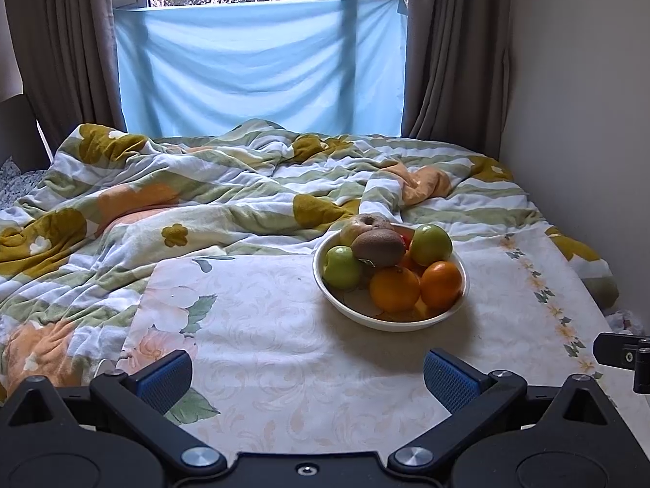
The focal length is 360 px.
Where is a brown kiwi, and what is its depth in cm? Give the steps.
Position in the image: (380, 248)
Edge pixels: (351, 248), (405, 248)
Span in the image = 405 - 351 = 54 px
Physical span ≈ 6.1 cm
Depth = focal length * physical span / span in the image = 360 * 6.1 / 54 = 40.7 cm
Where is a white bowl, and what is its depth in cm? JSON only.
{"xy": [332, 239], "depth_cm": 48.2}
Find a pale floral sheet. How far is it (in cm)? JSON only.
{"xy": [289, 377], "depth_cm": 36.1}
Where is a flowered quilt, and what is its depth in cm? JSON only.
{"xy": [41, 289], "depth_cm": 70.9}
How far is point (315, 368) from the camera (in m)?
0.37
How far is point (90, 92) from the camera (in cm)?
119.3
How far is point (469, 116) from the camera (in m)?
1.37
